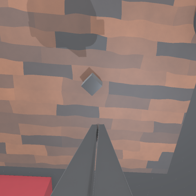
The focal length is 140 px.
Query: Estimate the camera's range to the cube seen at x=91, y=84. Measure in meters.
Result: roughly 0.275 meters
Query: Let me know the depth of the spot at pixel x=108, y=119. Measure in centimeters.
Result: roughly 33.4 centimeters
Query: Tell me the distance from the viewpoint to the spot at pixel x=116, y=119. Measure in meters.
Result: roughly 0.334 meters
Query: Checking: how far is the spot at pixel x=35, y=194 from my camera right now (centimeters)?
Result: roughly 127.0 centimeters
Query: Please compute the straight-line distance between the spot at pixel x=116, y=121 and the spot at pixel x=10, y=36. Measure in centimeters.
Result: roughly 27.3 centimeters
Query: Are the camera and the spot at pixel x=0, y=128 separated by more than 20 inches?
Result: no
